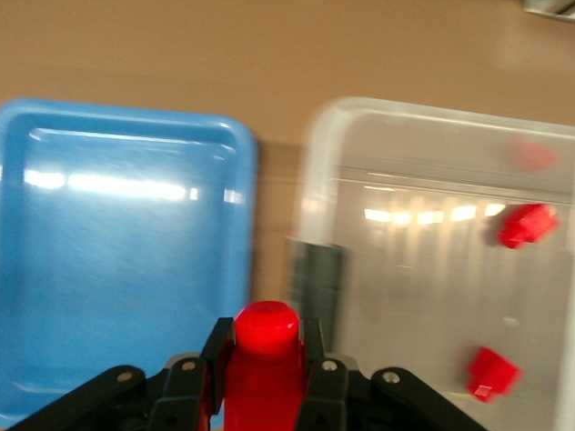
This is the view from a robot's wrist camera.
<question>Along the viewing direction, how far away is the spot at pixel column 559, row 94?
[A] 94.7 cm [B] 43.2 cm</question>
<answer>[B] 43.2 cm</answer>
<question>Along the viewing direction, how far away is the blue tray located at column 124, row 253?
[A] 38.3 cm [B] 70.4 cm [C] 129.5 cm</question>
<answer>[A] 38.3 cm</answer>
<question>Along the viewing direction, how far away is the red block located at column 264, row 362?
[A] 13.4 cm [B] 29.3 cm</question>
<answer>[A] 13.4 cm</answer>
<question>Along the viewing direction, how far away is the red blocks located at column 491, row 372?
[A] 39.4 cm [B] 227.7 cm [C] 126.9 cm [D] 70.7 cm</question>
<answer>[A] 39.4 cm</answer>
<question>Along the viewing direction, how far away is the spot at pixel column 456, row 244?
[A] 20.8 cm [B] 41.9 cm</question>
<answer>[B] 41.9 cm</answer>
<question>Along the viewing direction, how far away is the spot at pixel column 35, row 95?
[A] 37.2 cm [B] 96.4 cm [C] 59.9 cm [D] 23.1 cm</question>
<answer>[A] 37.2 cm</answer>
